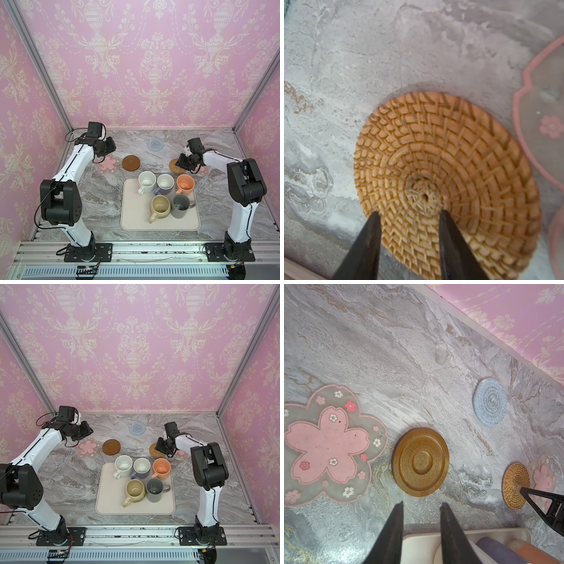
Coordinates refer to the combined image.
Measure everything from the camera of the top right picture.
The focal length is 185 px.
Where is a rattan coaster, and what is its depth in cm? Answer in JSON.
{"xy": [442, 155], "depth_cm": 9.5}
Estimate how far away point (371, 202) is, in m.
0.125
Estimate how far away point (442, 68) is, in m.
0.093
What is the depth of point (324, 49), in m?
0.129
